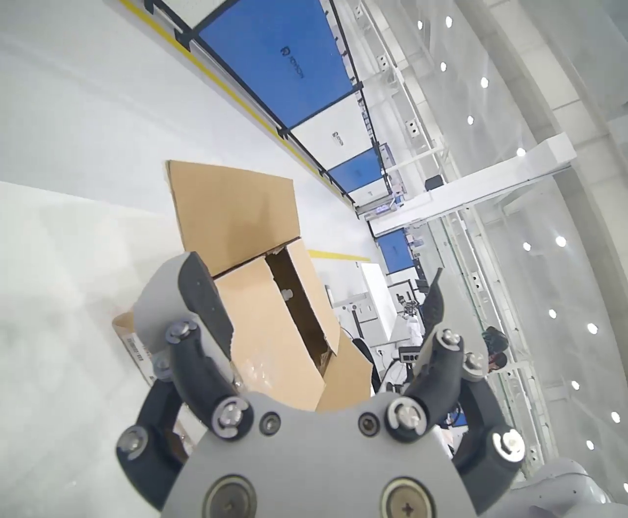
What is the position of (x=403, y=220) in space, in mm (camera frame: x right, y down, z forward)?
(2225, -1020, 6277)

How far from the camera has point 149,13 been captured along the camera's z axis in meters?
1.480

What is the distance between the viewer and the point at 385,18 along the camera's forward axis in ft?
18.595

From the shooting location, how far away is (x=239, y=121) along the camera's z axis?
2192 mm

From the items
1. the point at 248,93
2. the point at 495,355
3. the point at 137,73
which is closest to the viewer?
the point at 137,73

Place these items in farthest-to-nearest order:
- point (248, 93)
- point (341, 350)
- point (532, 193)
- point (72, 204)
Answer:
point (532, 193) > point (248, 93) > point (341, 350) > point (72, 204)

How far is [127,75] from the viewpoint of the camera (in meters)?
1.185

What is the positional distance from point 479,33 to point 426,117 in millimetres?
2002

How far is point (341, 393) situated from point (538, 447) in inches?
318.04

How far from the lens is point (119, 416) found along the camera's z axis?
0.260 metres

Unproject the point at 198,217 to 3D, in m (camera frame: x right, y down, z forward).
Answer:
(-0.125, -0.043, 0.237)

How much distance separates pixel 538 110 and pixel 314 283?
621.5 centimetres

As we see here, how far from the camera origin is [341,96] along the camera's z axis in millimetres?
2755

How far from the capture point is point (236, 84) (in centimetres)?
236.8

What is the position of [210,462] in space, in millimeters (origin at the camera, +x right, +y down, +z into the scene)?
(-25, 45, 49)

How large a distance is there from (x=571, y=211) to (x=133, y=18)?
6.690 metres

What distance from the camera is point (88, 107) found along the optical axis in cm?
94.4

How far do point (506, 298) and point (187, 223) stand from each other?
7304 mm

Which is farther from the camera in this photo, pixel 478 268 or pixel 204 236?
pixel 478 268

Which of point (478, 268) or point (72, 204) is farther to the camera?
point (478, 268)

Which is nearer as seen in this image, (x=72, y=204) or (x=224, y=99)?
(x=72, y=204)

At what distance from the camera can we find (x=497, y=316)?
569.4 centimetres

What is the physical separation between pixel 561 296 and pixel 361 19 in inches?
299.26
